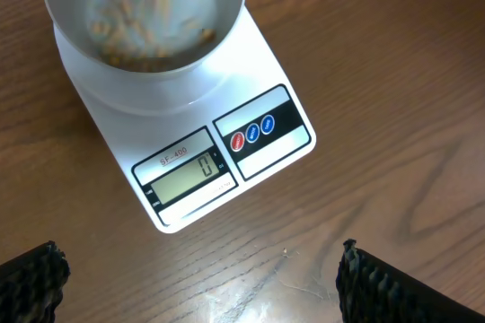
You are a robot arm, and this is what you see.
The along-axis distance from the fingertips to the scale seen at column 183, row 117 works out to 15 cm.
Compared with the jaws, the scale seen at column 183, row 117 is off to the left.
